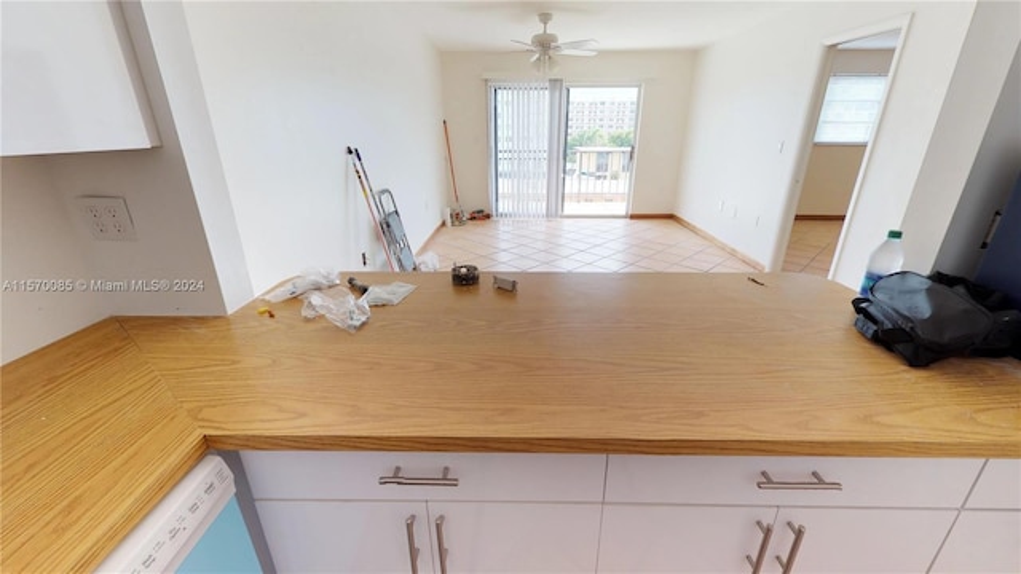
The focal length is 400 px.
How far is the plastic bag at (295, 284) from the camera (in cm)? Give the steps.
Edges: (260, 297), (338, 273)
Actual size ≈ 23.9 cm
Size in pixels = √((338 - 260)² + (297 - 273)²) = 82 px
Depth = focal length · actual size / size in pixels = 400 · 23.9 / 82 = 116.6 cm
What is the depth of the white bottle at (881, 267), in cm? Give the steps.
Edges: (903, 234), (859, 290)
Actual size ≈ 21.5 cm
Size in pixels = √((903 - 859)² + (290 - 234)²) = 71 px
Depth = focal length · actual size / size in pixels = 400 · 21.5 / 71 = 121.1 cm
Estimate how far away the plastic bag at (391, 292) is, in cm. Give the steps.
Edges: (361, 296), (415, 289)
Actual size ≈ 15.2 cm
Size in pixels = √((415 - 361)² + (296 - 289)²) = 54 px
Depth = focal length · actual size / size in pixels = 400 · 15.2 / 54 = 112.6 cm
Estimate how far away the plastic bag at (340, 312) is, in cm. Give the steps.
Edges: (303, 296), (369, 316)
Actual size ≈ 17.6 cm
Size in pixels = √((369 - 303)² + (316 - 296)²) = 69 px
Depth = focal length · actual size / size in pixels = 400 · 17.6 / 69 = 102.0 cm
